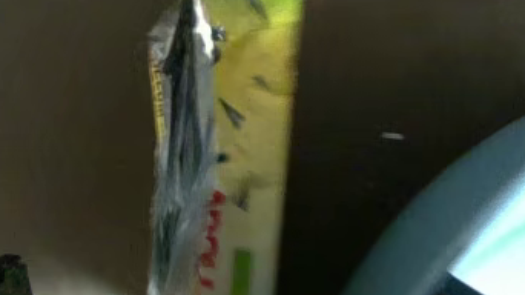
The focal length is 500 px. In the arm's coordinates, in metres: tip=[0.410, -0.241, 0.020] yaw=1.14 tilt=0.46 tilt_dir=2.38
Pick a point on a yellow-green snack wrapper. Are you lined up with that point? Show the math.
Yellow-green snack wrapper: pixel (246, 134)
Spot straight below the gripper: (186, 249)
Offset right in the picture ≈ 0.014 m
Offset up in the picture ≈ 0.026 m
Picture right, in the arm's axes = (cos(yaw), sin(yaw)) = (cos(1.14), sin(1.14)) = (0.418, 0.909)
Picture up, in the arm's axes = (-sin(yaw), cos(yaw)) = (-0.909, 0.418)
Move = offset right * picture right + offset up * picture up = 0.014 * (0.418, 0.909) + 0.026 * (-0.909, 0.418) = (-0.018, 0.024) m
Target = tip + move = (0.410, -0.241) + (-0.018, 0.024) = (0.392, -0.217) m
Distance to move = sqrt((-0.018)^2 + 0.024^2) = 0.030 m
Lined up (within 0.02 m)? 0.030 >= 0.02, so no
